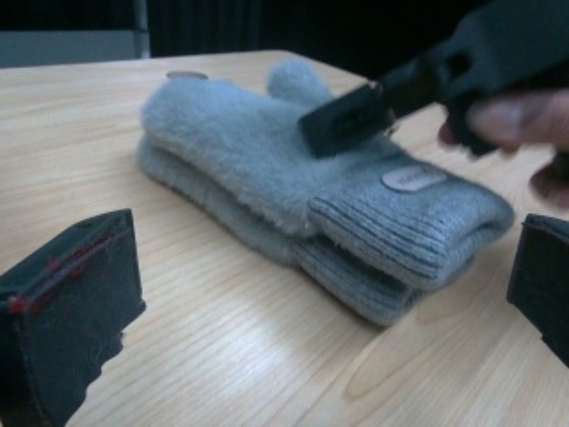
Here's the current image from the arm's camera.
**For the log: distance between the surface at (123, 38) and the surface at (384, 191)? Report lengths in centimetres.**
Straight-line distance, the surface at (123, 38) to the surface at (384, 191): 138.5 centimetres.

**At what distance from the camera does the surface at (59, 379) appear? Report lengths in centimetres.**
From the lens, the surface at (59, 379) is about 6.3 centimetres away.

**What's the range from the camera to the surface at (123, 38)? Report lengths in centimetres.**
The depth of the surface at (123, 38) is 129.0 centimetres.

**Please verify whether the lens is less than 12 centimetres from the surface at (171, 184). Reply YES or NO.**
NO

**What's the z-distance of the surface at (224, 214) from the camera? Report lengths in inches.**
Along the camera's viewing axis, the surface at (224, 214) is 8.9 inches out.

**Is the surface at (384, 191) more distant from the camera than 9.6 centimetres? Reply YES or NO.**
YES

